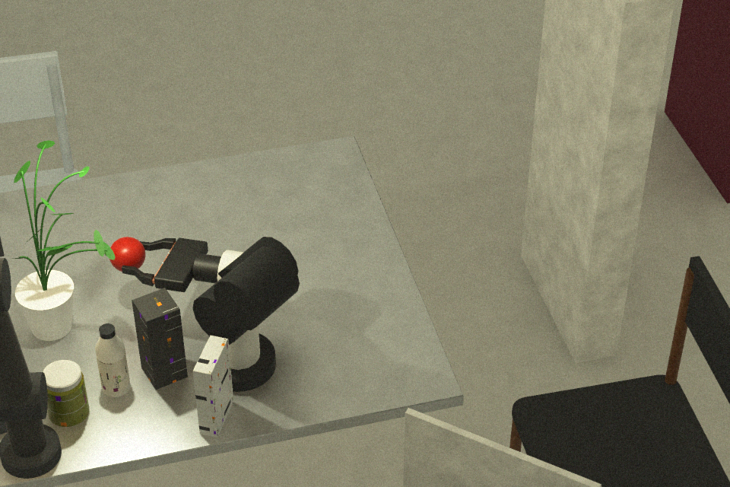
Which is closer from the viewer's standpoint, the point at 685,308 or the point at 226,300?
the point at 226,300

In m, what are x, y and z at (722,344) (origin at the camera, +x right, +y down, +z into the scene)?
(0.779, 0.219, 3.247)

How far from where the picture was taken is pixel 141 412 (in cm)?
287.5

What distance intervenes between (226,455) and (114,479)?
0.305 metres

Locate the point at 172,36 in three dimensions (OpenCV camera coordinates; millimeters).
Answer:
(-710, -763, 5509)

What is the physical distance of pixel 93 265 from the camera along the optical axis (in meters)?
3.185

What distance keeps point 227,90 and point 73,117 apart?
54.5 centimetres

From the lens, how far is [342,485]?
3.945 m

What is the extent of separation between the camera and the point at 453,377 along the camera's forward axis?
2.942 m

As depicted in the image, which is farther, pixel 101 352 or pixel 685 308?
pixel 685 308

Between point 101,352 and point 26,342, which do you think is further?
point 26,342

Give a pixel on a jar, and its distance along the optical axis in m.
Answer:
(66,393), 2.782 m

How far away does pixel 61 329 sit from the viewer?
3003mm

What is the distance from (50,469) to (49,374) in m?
0.177

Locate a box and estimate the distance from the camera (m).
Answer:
(213, 386), 2.736 m

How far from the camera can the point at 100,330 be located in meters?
2.814

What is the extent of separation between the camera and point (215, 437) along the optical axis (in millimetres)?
2826

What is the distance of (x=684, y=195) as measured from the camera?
15.851 ft

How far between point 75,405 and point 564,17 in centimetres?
174.8
